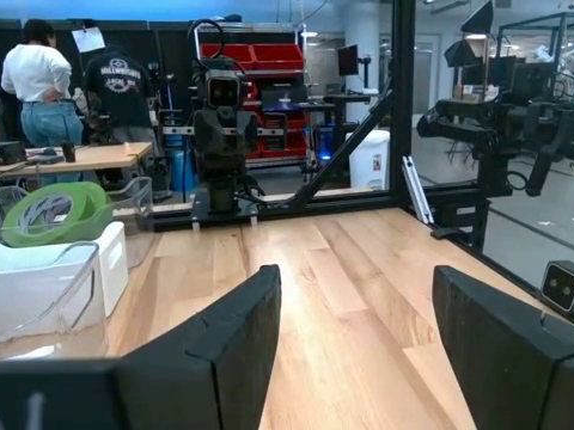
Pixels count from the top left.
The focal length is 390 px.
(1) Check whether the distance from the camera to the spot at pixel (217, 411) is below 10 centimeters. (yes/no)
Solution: Yes
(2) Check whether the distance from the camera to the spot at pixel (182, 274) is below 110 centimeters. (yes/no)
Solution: Yes
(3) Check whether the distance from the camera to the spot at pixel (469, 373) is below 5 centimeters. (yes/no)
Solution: No
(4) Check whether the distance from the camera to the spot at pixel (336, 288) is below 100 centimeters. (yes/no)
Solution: Yes
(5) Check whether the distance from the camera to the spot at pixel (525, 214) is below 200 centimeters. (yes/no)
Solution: No
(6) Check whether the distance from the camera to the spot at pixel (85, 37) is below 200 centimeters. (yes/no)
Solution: No
